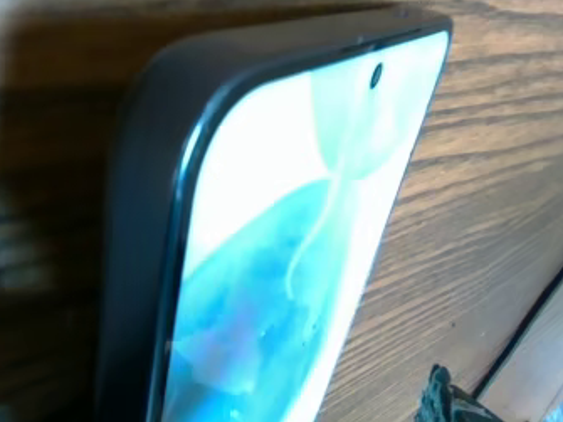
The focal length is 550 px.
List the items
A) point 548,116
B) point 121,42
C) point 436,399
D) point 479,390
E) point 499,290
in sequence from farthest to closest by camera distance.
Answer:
point 479,390
point 499,290
point 548,116
point 436,399
point 121,42

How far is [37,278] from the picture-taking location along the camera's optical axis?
0.07m

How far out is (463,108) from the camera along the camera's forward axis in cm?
12.6

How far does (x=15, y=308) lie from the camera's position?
0.07 m

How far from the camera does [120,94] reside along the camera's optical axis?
69 millimetres

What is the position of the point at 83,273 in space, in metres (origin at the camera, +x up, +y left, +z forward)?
(-0.009, 0.029, 0.079)

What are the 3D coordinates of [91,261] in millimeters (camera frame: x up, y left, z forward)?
(-7, 28, 79)

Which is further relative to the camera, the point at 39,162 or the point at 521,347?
the point at 521,347

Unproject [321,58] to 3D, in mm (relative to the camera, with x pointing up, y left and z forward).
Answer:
(18, -5, 66)

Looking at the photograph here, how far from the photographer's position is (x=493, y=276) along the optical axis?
205mm

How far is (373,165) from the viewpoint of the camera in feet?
0.30

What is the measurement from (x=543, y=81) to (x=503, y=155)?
0.02 meters

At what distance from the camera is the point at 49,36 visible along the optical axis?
0.06 metres

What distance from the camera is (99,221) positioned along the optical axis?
7.6 cm

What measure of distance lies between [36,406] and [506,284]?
18.9 centimetres

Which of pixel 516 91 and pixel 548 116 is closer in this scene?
pixel 516 91

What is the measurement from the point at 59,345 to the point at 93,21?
49mm

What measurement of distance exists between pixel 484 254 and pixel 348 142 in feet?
0.41

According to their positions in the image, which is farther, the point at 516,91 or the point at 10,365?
the point at 516,91

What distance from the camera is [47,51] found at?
60 mm

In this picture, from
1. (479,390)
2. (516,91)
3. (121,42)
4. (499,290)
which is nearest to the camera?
(121,42)

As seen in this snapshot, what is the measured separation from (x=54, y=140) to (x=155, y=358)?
2.9cm

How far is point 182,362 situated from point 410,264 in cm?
9.7
